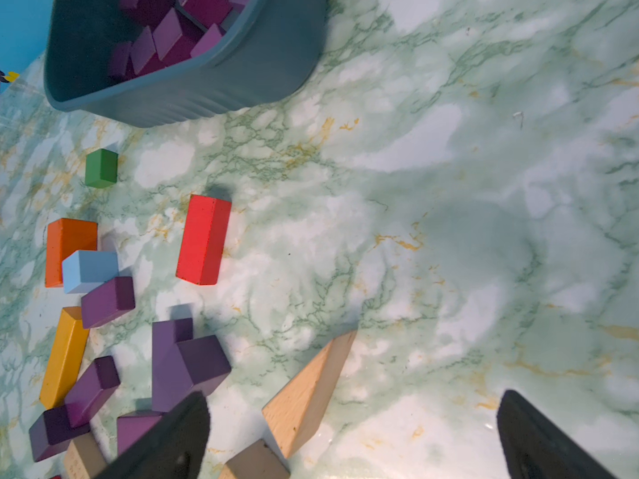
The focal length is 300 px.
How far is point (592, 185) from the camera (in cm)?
13.4
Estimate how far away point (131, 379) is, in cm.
25.6
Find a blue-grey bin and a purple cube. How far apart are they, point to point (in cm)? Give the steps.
Blue-grey bin: pixel (261, 61), depth ~ 16.9 cm
Purple cube: pixel (177, 34), depth ~ 22.8 cm
Difference in the image plane ~ 9.6 cm
Depth difference = 22.8 - 16.9 = 5.9 cm
Distance = sqrt(difference in the image plane**2 + depth difference**2) = sqrt(9.6**2 + 5.9**2) = 11.3 cm
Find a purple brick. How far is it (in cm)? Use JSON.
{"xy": [109, 301], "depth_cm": 25.9}
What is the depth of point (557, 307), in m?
0.134
